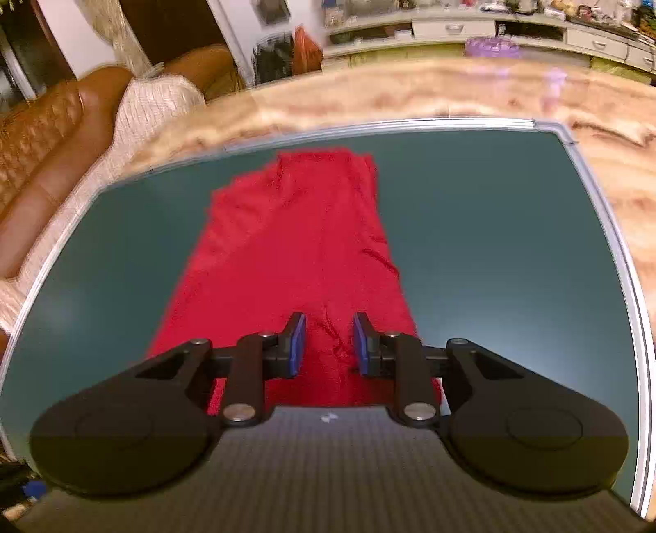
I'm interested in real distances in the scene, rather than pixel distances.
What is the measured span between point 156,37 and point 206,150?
2606 mm

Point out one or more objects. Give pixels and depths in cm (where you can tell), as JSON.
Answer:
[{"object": "brown leather sofa", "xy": [49, 143]}, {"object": "marble-patterned table", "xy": [410, 94], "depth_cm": 41.1}, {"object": "mat", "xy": [512, 245], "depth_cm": 21.4}, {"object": "garment", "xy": [295, 245], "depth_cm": 24.5}]

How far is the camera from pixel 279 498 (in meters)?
0.036

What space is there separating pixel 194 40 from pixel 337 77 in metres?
2.267

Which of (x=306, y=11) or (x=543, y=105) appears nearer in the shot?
(x=543, y=105)

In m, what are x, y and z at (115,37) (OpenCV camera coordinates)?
(-1.798, -1.812, 1.617)

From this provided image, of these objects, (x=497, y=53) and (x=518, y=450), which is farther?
(x=497, y=53)

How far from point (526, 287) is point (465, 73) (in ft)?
1.377

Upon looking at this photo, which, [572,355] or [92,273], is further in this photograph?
[92,273]

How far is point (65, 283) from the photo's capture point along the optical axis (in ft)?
1.280

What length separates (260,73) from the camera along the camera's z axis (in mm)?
1832

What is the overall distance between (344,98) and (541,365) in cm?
45.1

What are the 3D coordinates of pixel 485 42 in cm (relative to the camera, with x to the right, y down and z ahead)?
(72.0, -98.4, 105.3)

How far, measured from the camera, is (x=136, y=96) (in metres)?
1.169

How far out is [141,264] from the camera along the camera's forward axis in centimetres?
33.6

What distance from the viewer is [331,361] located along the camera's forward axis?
150mm

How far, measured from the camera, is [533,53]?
1185 millimetres

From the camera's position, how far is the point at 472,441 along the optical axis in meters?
0.046
